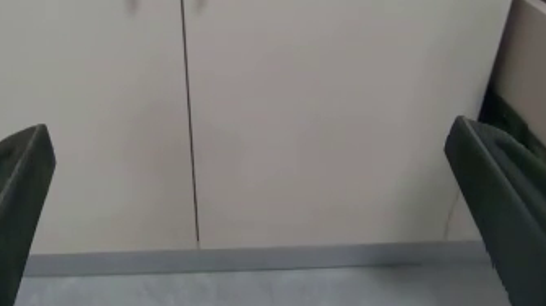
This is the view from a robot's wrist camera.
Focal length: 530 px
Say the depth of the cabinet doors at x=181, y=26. The camera is 0.679 metres from the cabinet doors at x=181, y=26.
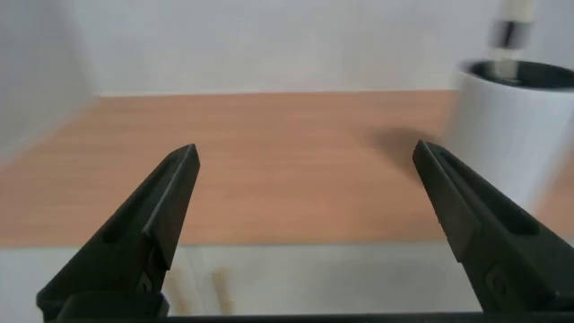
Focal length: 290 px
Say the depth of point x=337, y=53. The camera is 0.862 metres from point x=337, y=53.
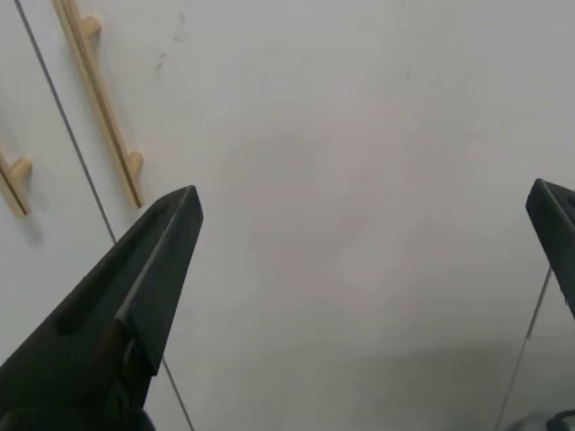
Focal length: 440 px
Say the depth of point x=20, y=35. The camera is 0.281 metres from point x=20, y=35.
